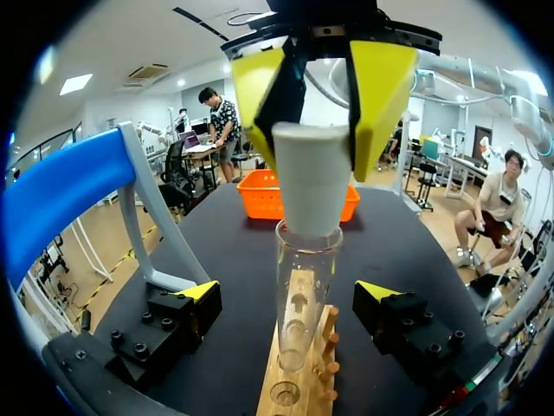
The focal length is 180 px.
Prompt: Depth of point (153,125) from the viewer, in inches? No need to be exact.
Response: Roughly 145 in.

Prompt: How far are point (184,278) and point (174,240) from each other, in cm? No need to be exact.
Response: Roughly 13 cm in a straight line.

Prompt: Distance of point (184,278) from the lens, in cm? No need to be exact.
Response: About 29 cm from the camera.

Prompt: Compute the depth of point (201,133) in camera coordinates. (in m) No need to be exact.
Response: Looks like 4.85 m.

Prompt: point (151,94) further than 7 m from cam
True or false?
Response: false

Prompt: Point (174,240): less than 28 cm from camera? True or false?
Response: true

